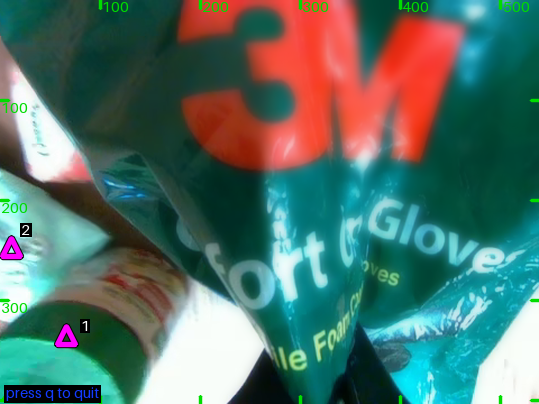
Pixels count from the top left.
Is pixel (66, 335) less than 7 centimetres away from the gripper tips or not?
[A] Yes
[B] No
B

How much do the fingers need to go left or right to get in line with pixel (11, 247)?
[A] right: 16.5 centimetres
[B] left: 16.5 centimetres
B

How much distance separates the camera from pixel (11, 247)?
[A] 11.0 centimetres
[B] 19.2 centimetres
B

